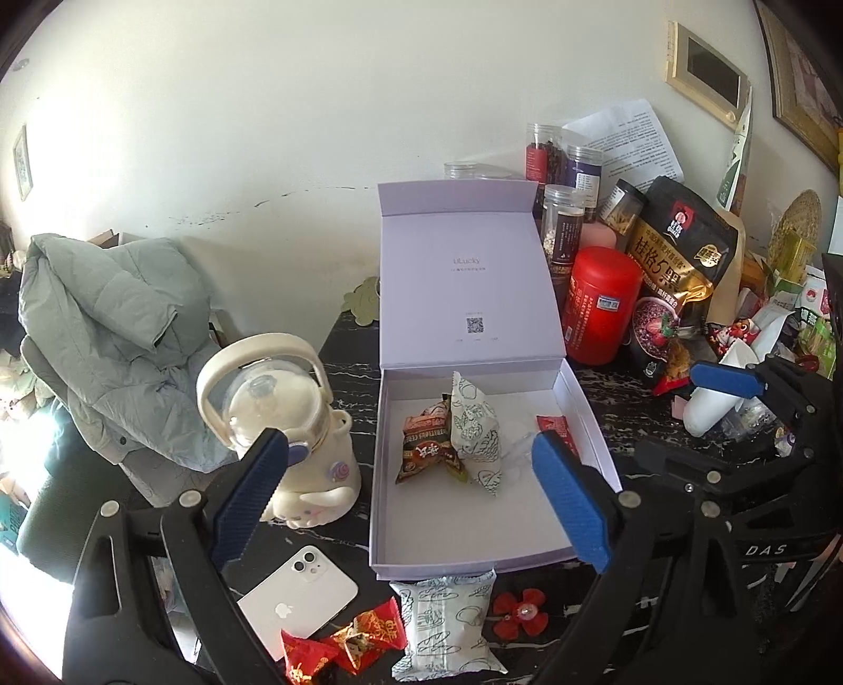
(1) If you stuck a marker halfway between the brown-and-orange snack packet at x=427, y=445 and the white iPhone, which side of the marker would the brown-and-orange snack packet at x=427, y=445 be on, right or left?
Solution: right
(2) If a loop walks image rows from top to bottom, which of the white iPhone or the brown-and-orange snack packet at x=427, y=445 does it hit last?
Solution: the white iPhone
(3) Would nudging the white iPhone rightward in the camera's view give it more room from the white patterned snack packet at x=473, y=437?
Solution: no
